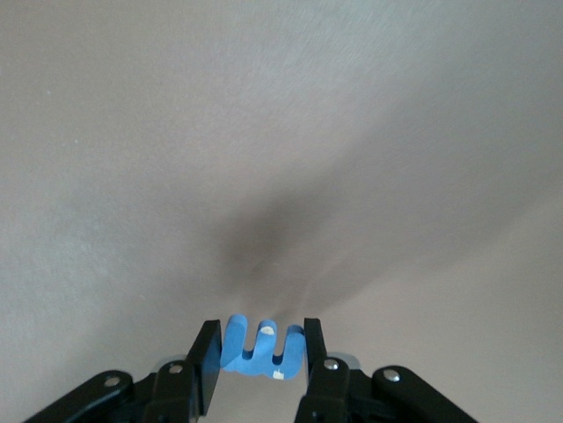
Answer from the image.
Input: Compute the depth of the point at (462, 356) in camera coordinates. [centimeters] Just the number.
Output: 20.5
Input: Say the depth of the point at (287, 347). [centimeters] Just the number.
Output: 13.6
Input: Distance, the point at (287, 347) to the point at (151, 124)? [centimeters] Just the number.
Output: 12.0
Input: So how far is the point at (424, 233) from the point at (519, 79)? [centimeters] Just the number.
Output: 9.2
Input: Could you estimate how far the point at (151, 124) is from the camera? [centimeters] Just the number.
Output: 16.4
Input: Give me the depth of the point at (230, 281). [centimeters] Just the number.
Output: 18.4
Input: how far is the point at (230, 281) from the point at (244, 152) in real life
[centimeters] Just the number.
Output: 6.9
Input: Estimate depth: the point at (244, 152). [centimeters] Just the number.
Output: 17.1
